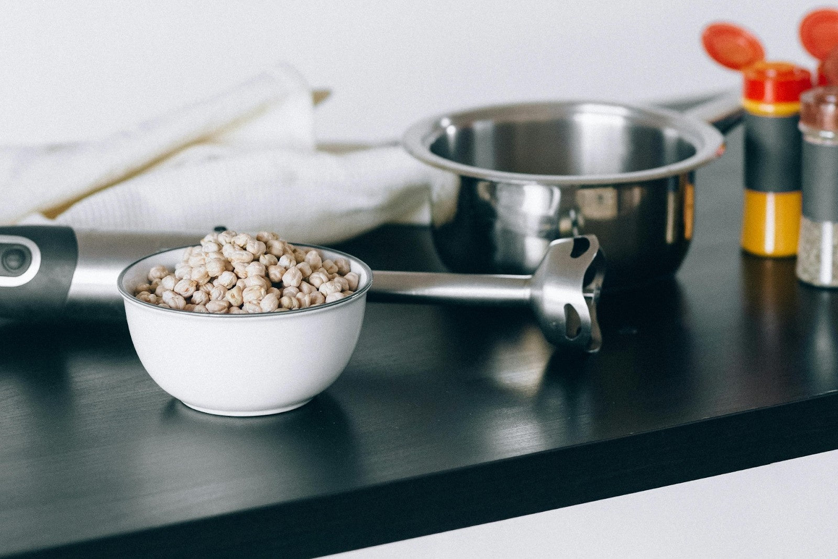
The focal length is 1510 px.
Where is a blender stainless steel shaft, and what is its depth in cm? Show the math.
Pixel: (537, 292)
Edge pixels: (371, 286), (597, 293)
Apparent size = sqrt((597 - 371)^2 + (293 - 286)^2) = 226 px
Actual size ≈ 12.4 cm
Distance from the camera = focal length * actual size / apparent size = 1510 * 12.4 / 226 = 82.8 cm
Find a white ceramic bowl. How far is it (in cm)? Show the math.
Pixel: (244, 345)
Edge pixels: (133, 340), (352, 350)
Apparent size = sqrt((352 - 133)^2 + (350 - 340)^2) = 219 px
Actual size ≈ 10.6 cm
Distance from the camera = focal length * actual size / apparent size = 1510 * 10.6 / 219 = 73.1 cm
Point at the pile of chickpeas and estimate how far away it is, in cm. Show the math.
Pixel: (248, 277)
Edge pixels: (136, 287), (357, 274)
Apparent size = sqrt((357 - 136)^2 + (287 - 274)^2) = 221 px
Actual size ≈ 11.0 cm
Distance from the camera = focal length * actual size / apparent size = 1510 * 11.0 / 221 = 75.2 cm
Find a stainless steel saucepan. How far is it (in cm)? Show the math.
Pixel: (569, 182)
Edge pixels: (433, 189), (723, 152)
Apparent size = sqrt((723 - 433)^2 + (189 - 152)^2) = 292 px
Actual size ≈ 17.3 cm
Distance from the camera = focal length * actual size / apparent size = 1510 * 17.3 / 292 = 89.5 cm
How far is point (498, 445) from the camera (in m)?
0.731
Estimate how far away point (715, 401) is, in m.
0.772
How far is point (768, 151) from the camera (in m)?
0.958
